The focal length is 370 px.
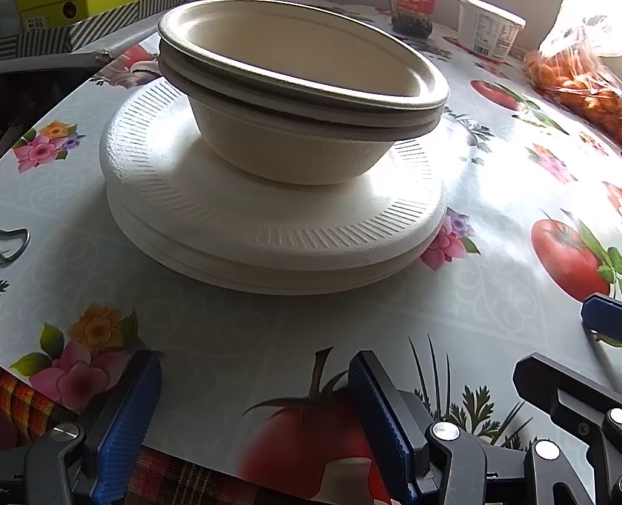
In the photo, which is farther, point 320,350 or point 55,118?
point 55,118

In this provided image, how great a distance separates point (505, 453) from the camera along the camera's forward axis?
0.07 meters

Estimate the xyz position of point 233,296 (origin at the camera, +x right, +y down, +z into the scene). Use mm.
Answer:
(-30, 17, 142)

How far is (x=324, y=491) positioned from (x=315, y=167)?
118 millimetres

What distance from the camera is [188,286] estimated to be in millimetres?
142

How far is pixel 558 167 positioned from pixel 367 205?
0.751 feet

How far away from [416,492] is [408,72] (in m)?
0.18

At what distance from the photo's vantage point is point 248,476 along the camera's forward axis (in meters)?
0.10

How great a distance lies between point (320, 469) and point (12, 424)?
116 millimetres

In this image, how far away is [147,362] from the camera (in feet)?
0.33

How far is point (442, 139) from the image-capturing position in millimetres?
254

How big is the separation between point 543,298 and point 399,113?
123 millimetres

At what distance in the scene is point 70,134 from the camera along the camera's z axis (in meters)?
0.21

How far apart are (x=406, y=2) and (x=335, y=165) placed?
0.48 metres

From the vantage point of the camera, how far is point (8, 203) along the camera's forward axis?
160 mm

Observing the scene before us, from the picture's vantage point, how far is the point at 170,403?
0.11m

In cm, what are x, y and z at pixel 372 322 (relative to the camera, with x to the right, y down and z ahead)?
(2.4, 2.7, 14.3)

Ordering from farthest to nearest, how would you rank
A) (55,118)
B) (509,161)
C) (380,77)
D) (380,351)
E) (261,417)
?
(509,161) → (55,118) → (380,77) → (380,351) → (261,417)

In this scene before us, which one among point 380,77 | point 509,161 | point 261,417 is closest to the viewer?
point 261,417

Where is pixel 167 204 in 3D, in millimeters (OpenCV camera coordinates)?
(-54, -19, 132)

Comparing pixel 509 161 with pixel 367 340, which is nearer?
pixel 367 340

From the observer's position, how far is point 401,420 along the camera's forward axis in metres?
0.08

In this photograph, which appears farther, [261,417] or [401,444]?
[261,417]
